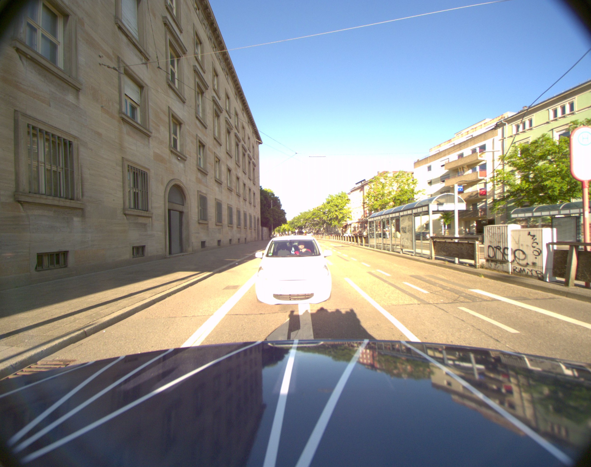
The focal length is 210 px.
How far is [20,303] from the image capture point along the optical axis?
4.79 meters

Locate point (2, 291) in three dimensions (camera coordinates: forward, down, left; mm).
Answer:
(5211, 1395, 7383)

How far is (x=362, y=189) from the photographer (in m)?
63.5

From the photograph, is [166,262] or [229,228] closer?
[166,262]

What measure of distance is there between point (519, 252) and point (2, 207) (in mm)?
13679

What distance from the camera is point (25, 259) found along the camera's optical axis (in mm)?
5685

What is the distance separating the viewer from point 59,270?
21.6 feet

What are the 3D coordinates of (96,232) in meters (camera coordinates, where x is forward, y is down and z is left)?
(7.70, -0.14, 7.42)

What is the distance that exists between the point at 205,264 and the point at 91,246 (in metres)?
4.45

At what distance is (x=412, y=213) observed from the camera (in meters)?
11.0

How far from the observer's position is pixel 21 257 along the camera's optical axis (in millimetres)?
5603

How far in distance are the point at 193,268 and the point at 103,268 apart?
3102mm

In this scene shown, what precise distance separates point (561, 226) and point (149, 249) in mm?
25356

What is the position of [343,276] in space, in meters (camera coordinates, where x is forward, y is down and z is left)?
(7.69, 1.52, -1.74)

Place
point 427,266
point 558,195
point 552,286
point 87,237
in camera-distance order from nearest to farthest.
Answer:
point 552,286, point 87,237, point 427,266, point 558,195

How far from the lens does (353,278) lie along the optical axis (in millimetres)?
7428

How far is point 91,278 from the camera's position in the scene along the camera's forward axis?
7.30 meters

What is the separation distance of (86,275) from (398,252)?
1613cm

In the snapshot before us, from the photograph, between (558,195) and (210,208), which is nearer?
(210,208)

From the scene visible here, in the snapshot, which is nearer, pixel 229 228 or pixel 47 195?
pixel 47 195

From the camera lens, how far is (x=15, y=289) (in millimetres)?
5444

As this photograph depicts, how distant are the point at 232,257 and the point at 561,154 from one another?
104ft

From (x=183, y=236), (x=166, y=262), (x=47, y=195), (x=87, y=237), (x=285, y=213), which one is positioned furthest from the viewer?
(x=285, y=213)
